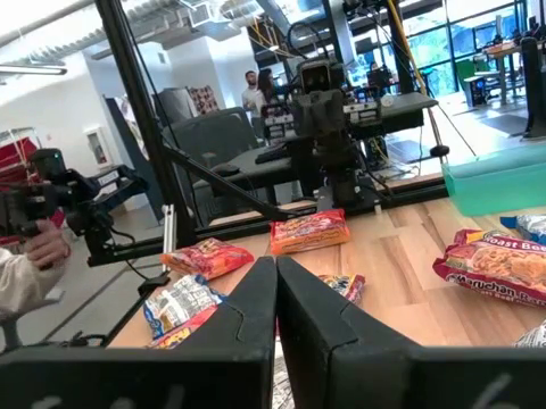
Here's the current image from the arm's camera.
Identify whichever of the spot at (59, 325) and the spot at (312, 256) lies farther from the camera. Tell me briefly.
My answer is the spot at (59, 325).

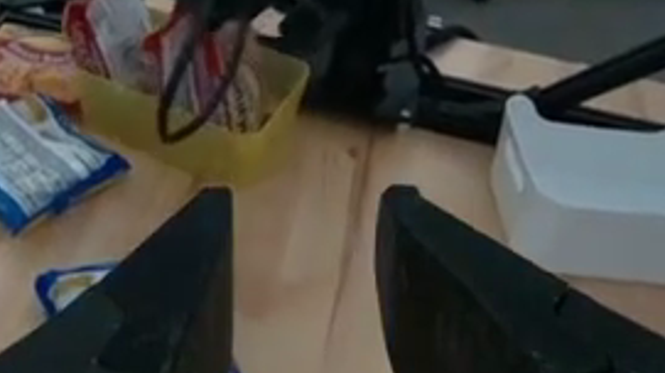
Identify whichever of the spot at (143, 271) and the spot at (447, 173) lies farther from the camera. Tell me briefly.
My answer is the spot at (447, 173).

